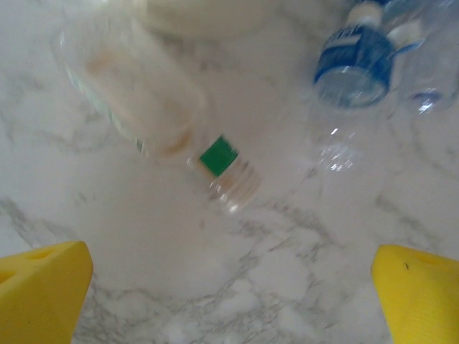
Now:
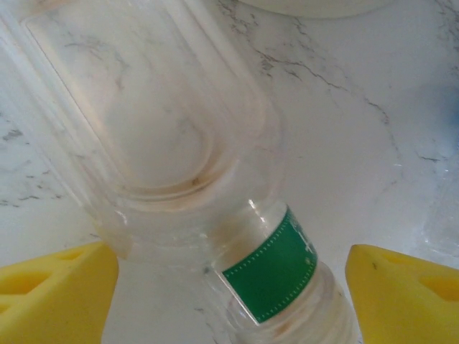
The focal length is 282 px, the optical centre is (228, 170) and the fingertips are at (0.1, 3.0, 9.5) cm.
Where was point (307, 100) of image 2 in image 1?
[227, 80]
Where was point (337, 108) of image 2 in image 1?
[245, 81]
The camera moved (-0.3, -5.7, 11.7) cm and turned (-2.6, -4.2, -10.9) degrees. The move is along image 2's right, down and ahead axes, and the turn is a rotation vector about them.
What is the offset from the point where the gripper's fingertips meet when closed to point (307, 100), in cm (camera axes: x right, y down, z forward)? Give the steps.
In image 1: (227, 80)
Lens distortion: small
Corrected for the turn = (227, 80) rotated by (2.6, 4.2, 10.9) degrees = (266, 69)
Parallax in x = 266 - 307 = -41 px
Pixels from centre = 266 - 228 = 38 px
Depth = (focal length * move right - pixels from centre * move ahead) / parallax = (282 * (-0.3) - 38 * 11.7) / (-41) = (-84.6 - 444.6) / (-41) = -529.2 / (-41) = 12.9 cm
Right of the camera = (x - centre x) * depth / focal length = (307 - 228) * 12.9 / 282 = 3.6 cm
Down from the camera = (y - centre y) * depth / focal length = (100 - 170) * 12.9 / 282 = -3.2 cm
From the fingertips = (right, down, depth) - fingertips = (3.6, -3.2, 12.9) - (0.1, 3.0, 9.5) = (3.5, -6.2, 3.4) cm
Would closing now pinch that exact spot? no
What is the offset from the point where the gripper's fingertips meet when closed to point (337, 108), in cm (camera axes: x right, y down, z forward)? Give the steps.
In image 1: (245, 81)
Lens distortion: small
Corrected for the turn = (245, 81) rotated by (2.6, 4.2, 10.9) degrees = (284, 73)
Parallax in x = 284 - 337 = -53 px
Pixels from centre = 284 - 228 = 56 px
Depth = (focal length * move right - pixels from centre * move ahead) / parallax = (282 * (-0.3) - 56 * 11.7) / (-53) = (-84.6 - 655.2) / (-53) = -739.8 / (-53) = 14.0 cm
Right of the camera = (x - centre x) * depth / focal length = (337 - 228) * 14.0 / 282 = 5.4 cm
Down from the camera = (y - centre y) * depth / focal length = (108 - 170) * 14.0 / 282 = -3.1 cm
From the fingertips = (right, down, depth) - fingertips = (5.4, -3.1, 14.0) - (0.1, 3.0, 9.5) = (5.3, -6.1, 4.5) cm
Would closing now pinch that exact spot? no
